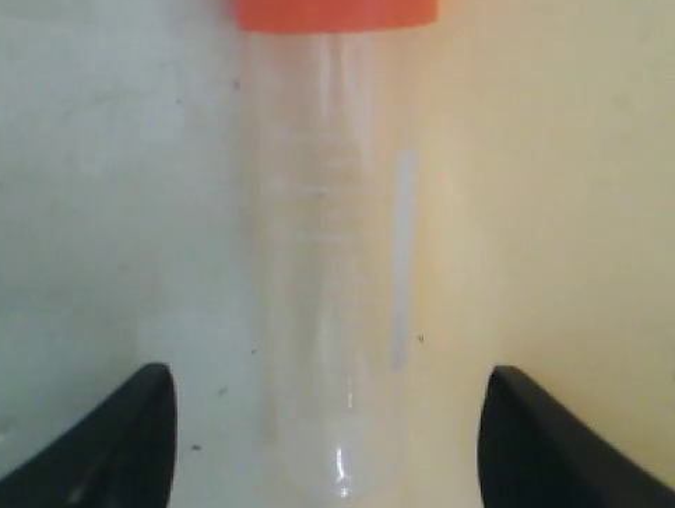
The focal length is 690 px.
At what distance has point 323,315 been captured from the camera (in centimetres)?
13.8

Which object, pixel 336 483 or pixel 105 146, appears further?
pixel 336 483

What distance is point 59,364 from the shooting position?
0.399ft

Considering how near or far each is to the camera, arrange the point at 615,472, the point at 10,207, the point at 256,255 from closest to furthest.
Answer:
the point at 615,472 < the point at 10,207 < the point at 256,255

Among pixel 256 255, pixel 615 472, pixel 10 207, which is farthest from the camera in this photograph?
pixel 256 255

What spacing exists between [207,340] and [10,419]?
36 mm

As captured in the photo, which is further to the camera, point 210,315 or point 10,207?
point 210,315

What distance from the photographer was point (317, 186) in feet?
0.423

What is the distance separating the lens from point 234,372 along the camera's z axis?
0.452 feet

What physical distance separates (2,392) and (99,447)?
0.040 meters

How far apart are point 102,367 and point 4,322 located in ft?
0.062

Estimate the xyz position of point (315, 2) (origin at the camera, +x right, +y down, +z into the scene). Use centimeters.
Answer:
(-0.3, -3.8, 10.2)

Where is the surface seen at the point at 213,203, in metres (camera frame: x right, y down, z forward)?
(-0.023, -0.009, 0.126)

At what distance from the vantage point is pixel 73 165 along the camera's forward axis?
113 millimetres

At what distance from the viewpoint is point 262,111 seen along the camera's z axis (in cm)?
12.3

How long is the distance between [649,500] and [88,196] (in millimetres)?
93

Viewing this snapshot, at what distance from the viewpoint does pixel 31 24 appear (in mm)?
104

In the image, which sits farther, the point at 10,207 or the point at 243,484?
the point at 243,484

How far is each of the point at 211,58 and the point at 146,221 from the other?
0.031 meters

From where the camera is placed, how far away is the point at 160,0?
0.112m

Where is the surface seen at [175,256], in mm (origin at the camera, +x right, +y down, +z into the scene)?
(-30, 0, 126)

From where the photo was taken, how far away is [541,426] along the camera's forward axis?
0.096 meters
